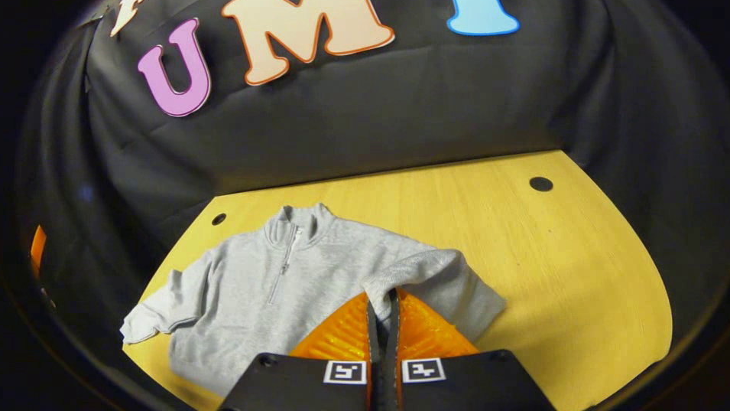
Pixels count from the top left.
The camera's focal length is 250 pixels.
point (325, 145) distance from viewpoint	59.5 cm
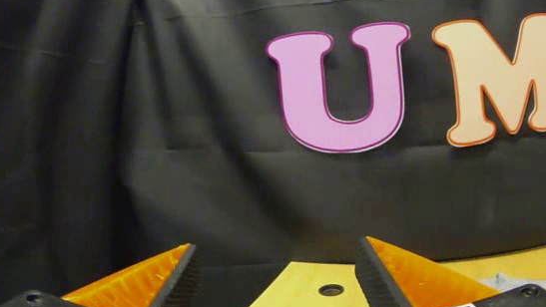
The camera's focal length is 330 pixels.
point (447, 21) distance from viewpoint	54.8 cm
